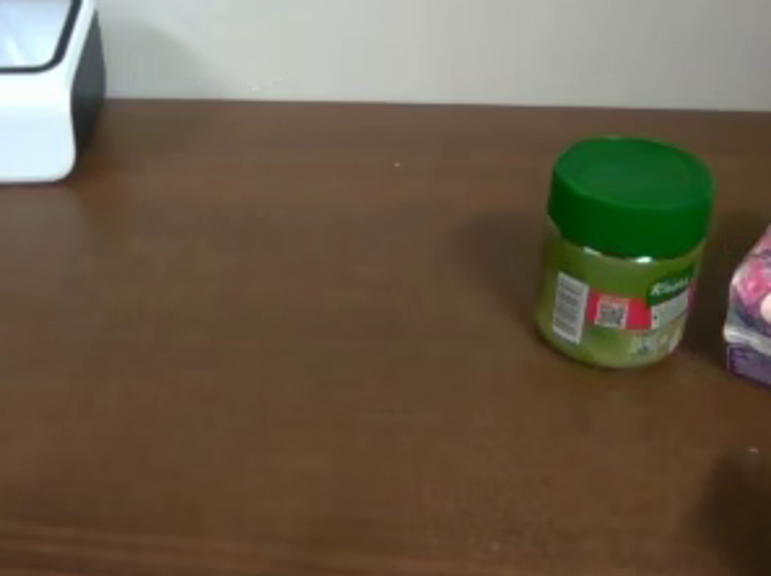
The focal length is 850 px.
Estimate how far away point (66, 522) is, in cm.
29.5
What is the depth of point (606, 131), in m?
0.59
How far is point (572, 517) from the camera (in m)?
0.30
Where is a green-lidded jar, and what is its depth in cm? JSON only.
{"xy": [632, 190], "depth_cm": 33.5}
